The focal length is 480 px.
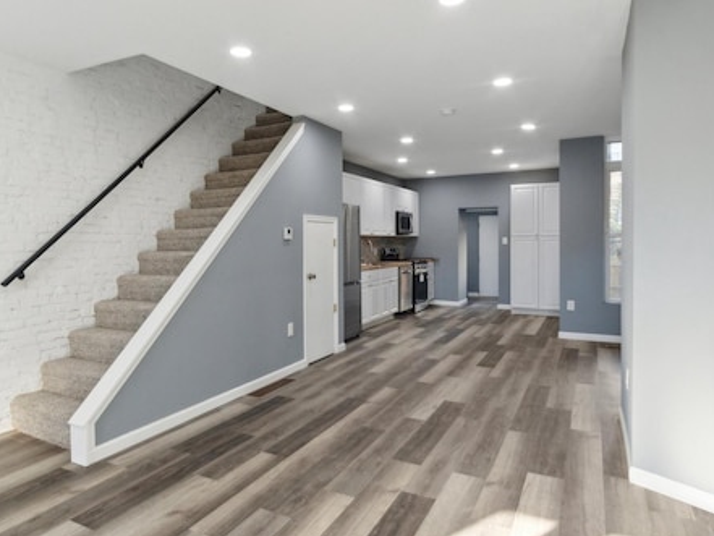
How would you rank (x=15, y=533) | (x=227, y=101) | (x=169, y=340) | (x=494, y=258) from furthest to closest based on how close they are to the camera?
1. (x=494, y=258)
2. (x=227, y=101)
3. (x=169, y=340)
4. (x=15, y=533)

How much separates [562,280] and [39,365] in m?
6.14

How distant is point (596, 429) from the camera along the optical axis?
3.69m

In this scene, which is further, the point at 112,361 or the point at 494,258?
the point at 494,258

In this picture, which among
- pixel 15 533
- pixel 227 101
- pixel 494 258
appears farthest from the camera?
pixel 494 258

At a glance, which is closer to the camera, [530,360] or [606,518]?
[606,518]

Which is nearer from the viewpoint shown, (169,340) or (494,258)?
(169,340)

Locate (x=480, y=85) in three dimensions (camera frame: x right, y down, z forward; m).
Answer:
(1.05, -1.58, 4.12)

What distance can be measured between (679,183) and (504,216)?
6.91m

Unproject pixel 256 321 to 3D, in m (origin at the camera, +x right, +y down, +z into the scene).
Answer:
(-0.95, 0.49, 4.44)

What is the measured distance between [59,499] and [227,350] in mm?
1710

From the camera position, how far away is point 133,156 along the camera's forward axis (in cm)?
423

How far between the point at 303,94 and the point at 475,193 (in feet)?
19.9

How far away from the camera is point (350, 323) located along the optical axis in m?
6.46

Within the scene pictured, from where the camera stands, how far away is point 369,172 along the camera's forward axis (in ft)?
28.8

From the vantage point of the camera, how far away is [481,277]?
11.2 meters

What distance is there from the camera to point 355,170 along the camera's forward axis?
8.34 meters

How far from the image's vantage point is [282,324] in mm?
4827

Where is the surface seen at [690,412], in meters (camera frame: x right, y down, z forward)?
(1.69, 0.73, 2.63)

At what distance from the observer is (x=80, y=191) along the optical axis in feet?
12.3

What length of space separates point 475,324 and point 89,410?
6.03 meters

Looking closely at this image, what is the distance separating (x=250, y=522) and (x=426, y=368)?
124 inches

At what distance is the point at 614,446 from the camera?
3.40 m
